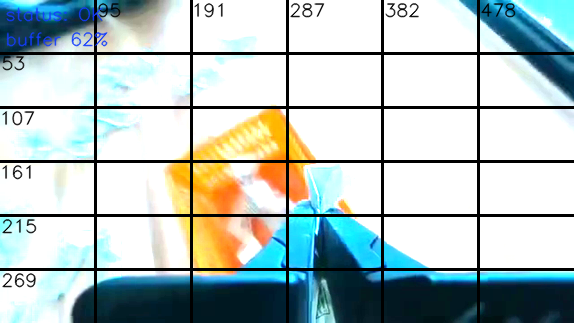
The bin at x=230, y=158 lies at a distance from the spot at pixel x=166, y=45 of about 0.215m.
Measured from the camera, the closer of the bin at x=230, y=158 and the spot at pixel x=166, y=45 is the bin at x=230, y=158.
